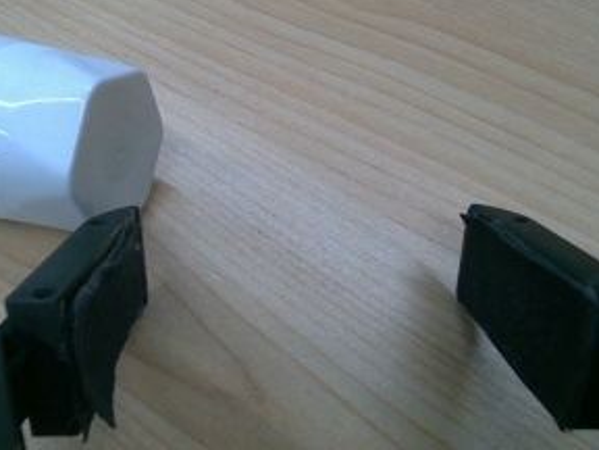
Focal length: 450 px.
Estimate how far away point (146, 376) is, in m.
0.096
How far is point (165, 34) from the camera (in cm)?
14.8
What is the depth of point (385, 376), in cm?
9.8
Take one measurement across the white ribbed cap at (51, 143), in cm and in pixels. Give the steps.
Physical size ≈ 3.4 cm
Endpoints: (35, 221), (71, 54)
Size in the image = √((71 - 35)² + (221 - 54)²) = 171 px
